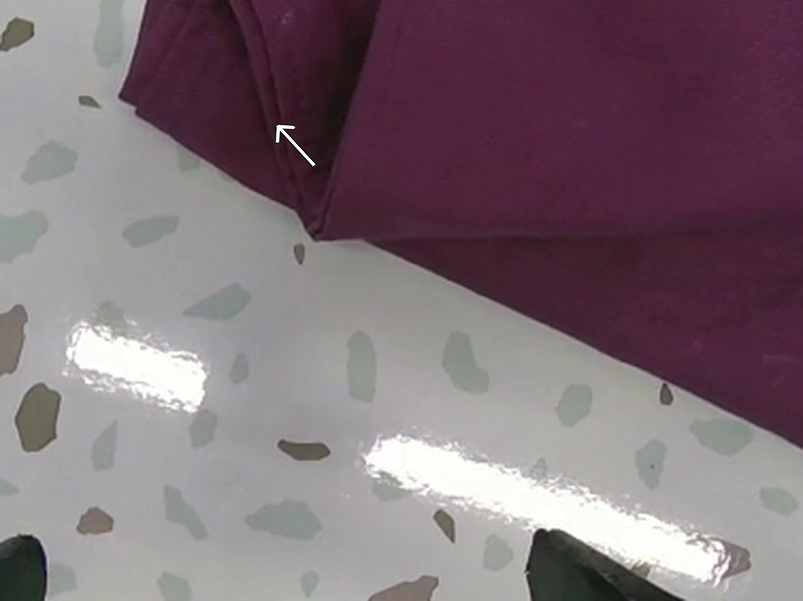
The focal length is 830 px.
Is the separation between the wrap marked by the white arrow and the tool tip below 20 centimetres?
yes
